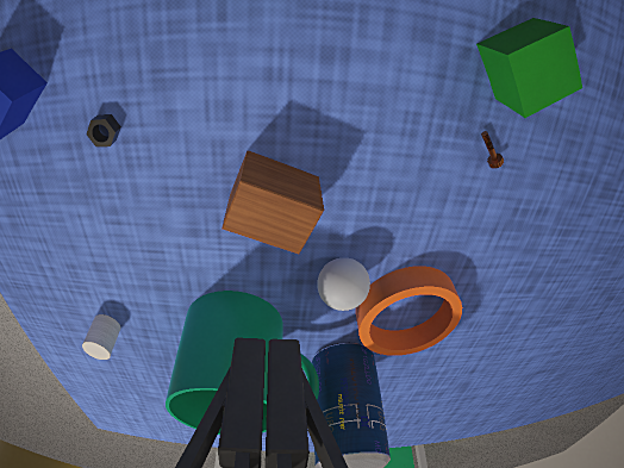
Q1. If I drew a straight line from the nut at (97, 132) to the mug at (216, 349), how long would it be?
A1. The nut at (97, 132) and the mug at (216, 349) sit about 174 mm from each other.

Q2. Does the ball at (343, 284) lie beyond 500 mm of the camera?
A2. no

Q3. From the camera's point of view, which is nearer: the block at (274, 203) or the mug at (216, 349)?
A3. Of the block at (274, 203) and the mug at (216, 349), nearest the camera position is the block.

Q4. I'm checking: the nut at (97, 132) further than 90 mm from the camera?
A4. yes

